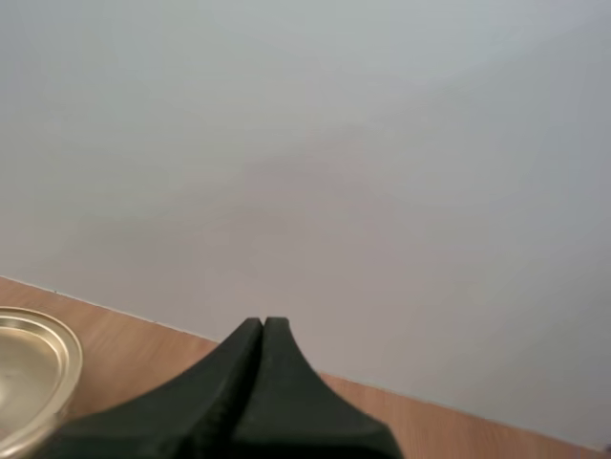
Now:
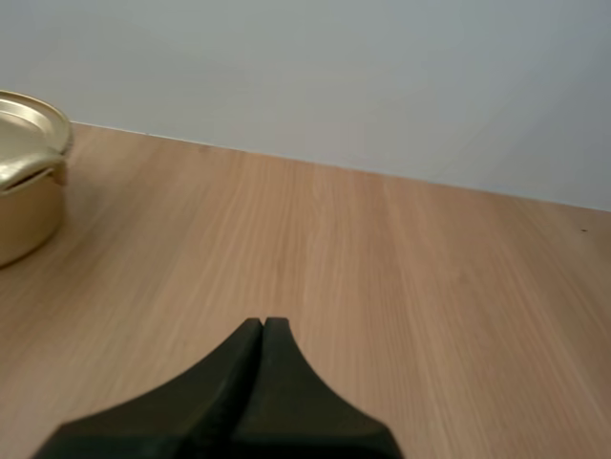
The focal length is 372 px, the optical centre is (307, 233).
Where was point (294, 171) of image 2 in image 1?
hidden
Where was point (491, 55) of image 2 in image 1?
[467, 305]
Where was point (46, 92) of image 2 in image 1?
[78, 276]
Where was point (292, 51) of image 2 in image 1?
[293, 279]
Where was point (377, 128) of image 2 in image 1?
[364, 346]
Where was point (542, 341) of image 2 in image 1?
out of view
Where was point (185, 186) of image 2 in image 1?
hidden
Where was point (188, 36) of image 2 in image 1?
[206, 257]
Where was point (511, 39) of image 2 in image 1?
[484, 296]
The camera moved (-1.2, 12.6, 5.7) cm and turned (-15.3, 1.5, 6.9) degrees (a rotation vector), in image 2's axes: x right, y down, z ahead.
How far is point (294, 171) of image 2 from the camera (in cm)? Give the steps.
In image 1: hidden, so can't triangulate
Depth ≈ 42.6 cm
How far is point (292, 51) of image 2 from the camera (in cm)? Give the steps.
In image 1: (293, 279)
Lens distortion: small
With the camera's turn undone = (293, 279) rotated by (15.3, -1.5, -6.9) degrees = (283, 181)
Parallax in y = 181 - 51 = 130 px
Pixels from centre = 181 - 233 = -52 px
Depth = (focal length * move down - pixels from centre * move ahead) / parallax = (372 * 12.6 - (-52) * 5.7) / 130 = (4687.2 - (-296.4)) / 130 = 4983.6 / 130 = 38.3 cm
